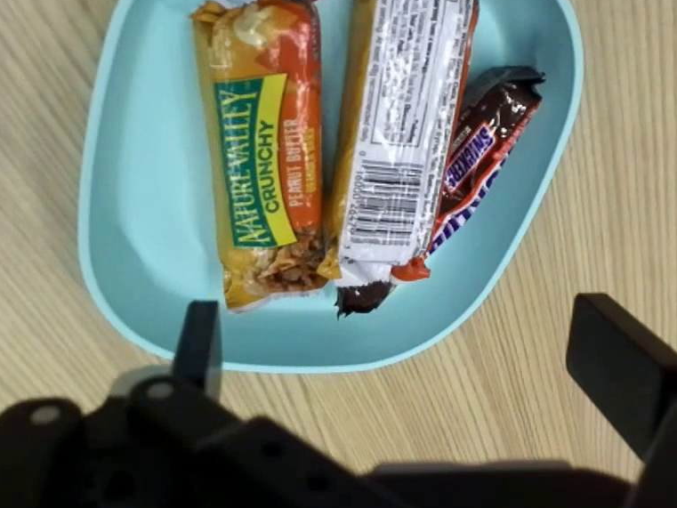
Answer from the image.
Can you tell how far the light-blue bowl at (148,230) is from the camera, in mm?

259 mm

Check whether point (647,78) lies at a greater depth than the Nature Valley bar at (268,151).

yep

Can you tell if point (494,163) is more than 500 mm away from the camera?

nope

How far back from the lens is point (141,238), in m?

0.260 m

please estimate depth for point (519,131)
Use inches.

10.3 in

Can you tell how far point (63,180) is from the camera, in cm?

23.9 cm

